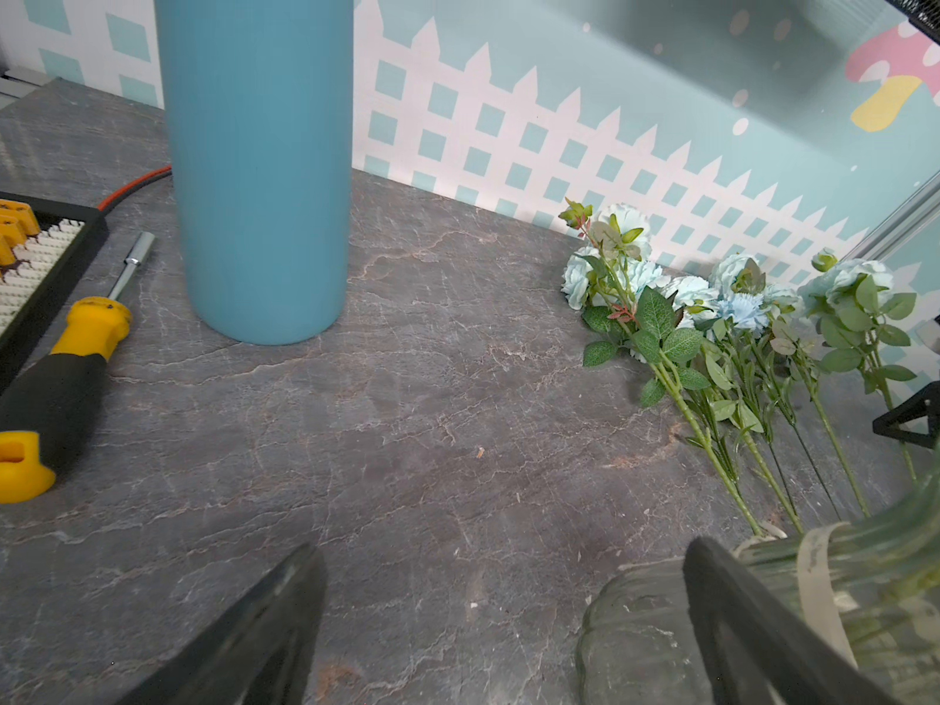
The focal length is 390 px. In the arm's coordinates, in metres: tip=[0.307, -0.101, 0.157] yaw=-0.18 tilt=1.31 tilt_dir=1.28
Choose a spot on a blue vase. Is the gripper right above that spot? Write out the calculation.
Blue vase: pixel (257, 60)
Spot straight below the gripper: (392, 677)
Gap right in the picture ~ -0.119 m
Gap up in the picture ~ 0.159 m
Picture right, in the arm's axes = (cos(yaw), sin(yaw)) = (cos(-0.18), sin(-0.18)) = (0.984, -0.179)
Picture up, in the arm's axes = (-sin(yaw), cos(yaw)) = (0.179, 0.984)
Move = gap right * picture right + gap up * picture up = -0.119 * (0.984, -0.179) + 0.159 * (0.179, 0.984) = (-0.089, 0.178) m
Goal = tip + move = (0.307, -0.101) + (-0.089, 0.178) = (0.218, 0.077) m
Distance to move = sqrt((-0.089)**2 + 0.178**2) = 0.199 m
Lined up (within 0.02 m)? 0.199 >= 0.02, so no
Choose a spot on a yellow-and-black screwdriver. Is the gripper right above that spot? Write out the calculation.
Yellow-and-black screwdriver: pixel (42, 417)
Spot straight below the gripper: (392, 677)
Gap right in the picture ~ -0.178 m
Gap up in the picture ~ 0.073 m
Picture right, in the arm's axes = (cos(yaw), sin(yaw)) = (cos(-0.18), sin(-0.18)) = (0.984, -0.179)
Picture up, in the arm's axes = (-sin(yaw), cos(yaw)) = (0.179, 0.984)
Move = gap right * picture right + gap up * picture up = -0.178 * (0.984, -0.179) + 0.073 * (0.179, 0.984) = (-0.162, 0.104) m
Goal = tip + move = (0.307, -0.101) + (-0.162, 0.104) = (0.145, 0.003) m
Distance to move = sqrt((-0.162)**2 + 0.104**2) = 0.193 m
Lined up (within 0.02 m)? 0.193 >= 0.02, so no
